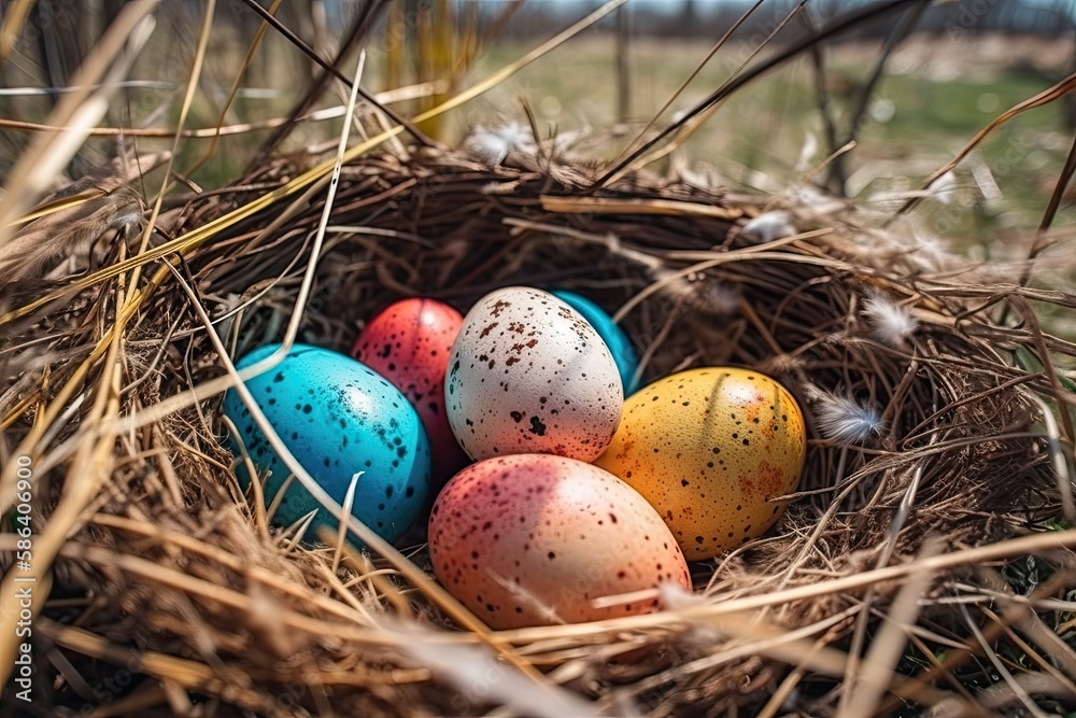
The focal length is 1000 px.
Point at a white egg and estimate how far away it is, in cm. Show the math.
Pixel: (531, 379)
Endpoints: (459, 329), (610, 435)
Size in pixels = sqrt((610 - 459)^2 + (435 - 329)^2) = 184 px
Real size: about 4.4 cm
Depth = focal length * real size / size in pixels = 1000 * 4.4 / 184 = 23.9 cm
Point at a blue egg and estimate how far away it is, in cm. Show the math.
Pixel: (336, 439)
Endpoints: (239, 362), (420, 506)
Size in pixels = sqrt((420 - 239)^2 + (506 - 362)^2) = 231 px
Real size: about 5.5 cm
Depth = focal length * real size / size in pixels = 1000 * 5.5 / 231 = 23.8 cm
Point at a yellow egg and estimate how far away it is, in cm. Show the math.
Pixel: (710, 453)
Endpoints: (611, 442), (803, 466)
Size in pixels = sqrt((803 - 611)^2 + (466 - 442)^2) = 193 px
Real size: about 4.6 cm
Depth = focal length * real size / size in pixels = 1000 * 4.6 / 193 = 23.8 cm
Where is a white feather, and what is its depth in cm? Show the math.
Pixel: (846, 419)
Endpoints: (815, 407), (880, 433)
Size in pixels = sqrt((880 - 815)^2 + (433 - 407)^2) = 70 px
Real size: about 1.7 cm
Depth = focal length * real size / size in pixels = 1000 * 1.7 / 70 = 24.3 cm
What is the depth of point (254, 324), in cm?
26.6
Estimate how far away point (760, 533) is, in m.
0.243
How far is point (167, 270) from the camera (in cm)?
23.6
